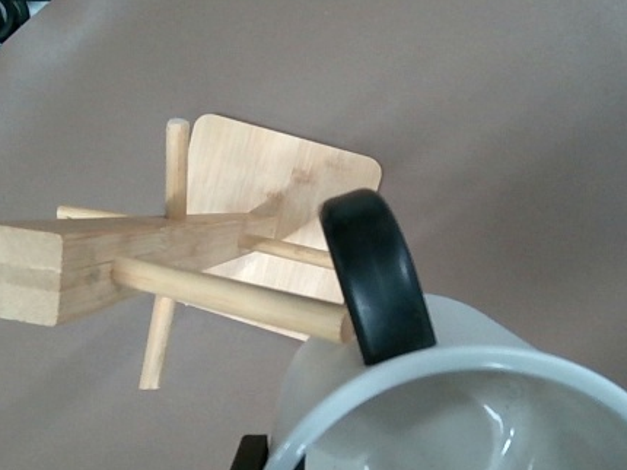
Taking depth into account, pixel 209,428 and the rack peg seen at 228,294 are 38.2 cm apart.
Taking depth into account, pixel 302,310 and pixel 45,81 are 44.9 cm apart.
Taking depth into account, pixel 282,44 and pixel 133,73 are 13.1 cm apart.
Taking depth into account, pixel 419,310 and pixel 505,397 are 8.3 cm apart.
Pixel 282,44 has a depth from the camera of 47.6 cm.
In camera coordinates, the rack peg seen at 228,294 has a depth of 15.8 cm.
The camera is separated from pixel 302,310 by 14.8 cm.
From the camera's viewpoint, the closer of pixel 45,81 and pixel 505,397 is pixel 505,397.
